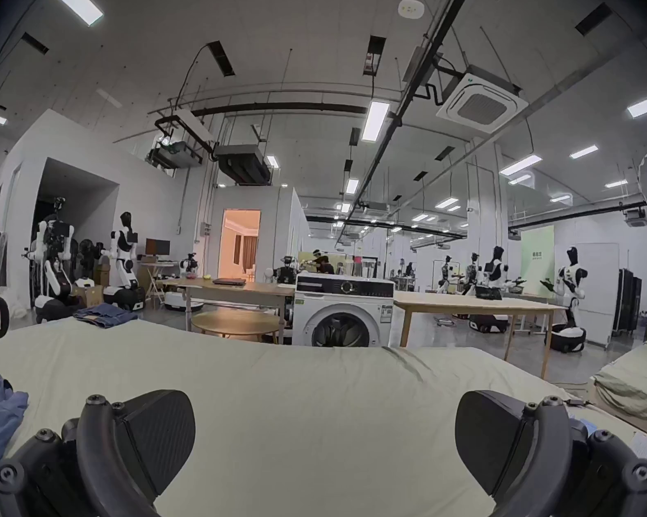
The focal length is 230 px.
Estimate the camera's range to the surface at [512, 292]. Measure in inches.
~131.0 in

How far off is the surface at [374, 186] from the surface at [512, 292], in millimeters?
~6976 mm

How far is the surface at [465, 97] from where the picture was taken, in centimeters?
~223.2 cm

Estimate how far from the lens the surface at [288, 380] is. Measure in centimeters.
~58.5 cm

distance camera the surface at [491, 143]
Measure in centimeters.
~552.6 cm

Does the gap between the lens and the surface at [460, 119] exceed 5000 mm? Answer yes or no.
No

